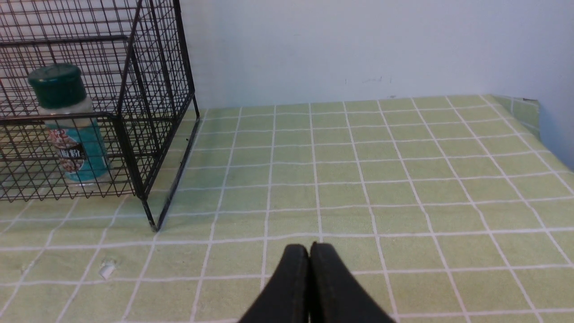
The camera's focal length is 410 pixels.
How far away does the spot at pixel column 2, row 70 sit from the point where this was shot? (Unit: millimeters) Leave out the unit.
533
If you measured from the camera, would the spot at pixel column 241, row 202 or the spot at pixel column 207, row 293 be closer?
spot at pixel column 207, row 293
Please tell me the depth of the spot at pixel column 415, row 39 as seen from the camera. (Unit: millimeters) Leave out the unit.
530
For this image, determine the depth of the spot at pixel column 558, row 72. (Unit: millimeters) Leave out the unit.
555
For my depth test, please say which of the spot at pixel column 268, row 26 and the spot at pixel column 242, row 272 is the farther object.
spot at pixel column 268, row 26
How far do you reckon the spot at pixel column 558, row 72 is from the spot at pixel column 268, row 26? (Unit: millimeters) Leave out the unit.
397
